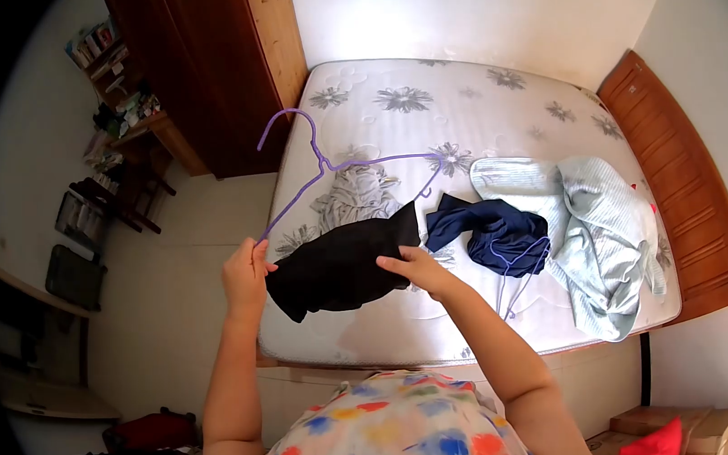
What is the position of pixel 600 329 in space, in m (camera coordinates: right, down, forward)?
(0.948, 0.396, 0.757)

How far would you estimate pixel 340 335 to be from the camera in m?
0.92

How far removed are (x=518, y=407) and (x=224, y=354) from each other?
422mm

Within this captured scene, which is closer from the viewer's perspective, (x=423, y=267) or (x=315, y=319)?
(x=423, y=267)

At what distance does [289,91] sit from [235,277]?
4.636 ft

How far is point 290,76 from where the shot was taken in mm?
1397

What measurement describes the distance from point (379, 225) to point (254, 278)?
0.22 metres

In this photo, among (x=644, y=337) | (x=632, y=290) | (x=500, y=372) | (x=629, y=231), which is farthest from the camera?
(x=644, y=337)

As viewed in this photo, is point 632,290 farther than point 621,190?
No

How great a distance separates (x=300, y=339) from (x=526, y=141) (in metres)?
1.42

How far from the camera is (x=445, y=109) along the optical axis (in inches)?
53.73

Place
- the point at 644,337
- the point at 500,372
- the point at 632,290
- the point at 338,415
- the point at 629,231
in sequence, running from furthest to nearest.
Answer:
the point at 644,337 > the point at 629,231 > the point at 632,290 > the point at 500,372 > the point at 338,415

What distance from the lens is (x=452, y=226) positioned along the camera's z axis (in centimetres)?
104.0

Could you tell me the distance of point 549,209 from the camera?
1036 mm

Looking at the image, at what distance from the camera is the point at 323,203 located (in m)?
1.13

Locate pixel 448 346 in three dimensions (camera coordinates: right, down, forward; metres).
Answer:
(0.294, 0.419, 0.882)

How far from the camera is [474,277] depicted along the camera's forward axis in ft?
3.14

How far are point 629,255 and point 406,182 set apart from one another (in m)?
1.06

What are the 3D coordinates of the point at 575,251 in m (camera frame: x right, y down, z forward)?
(0.882, 0.083, 0.917)

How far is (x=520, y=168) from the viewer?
117.1 centimetres

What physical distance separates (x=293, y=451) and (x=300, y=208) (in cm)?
98.5

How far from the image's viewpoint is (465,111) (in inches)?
53.27
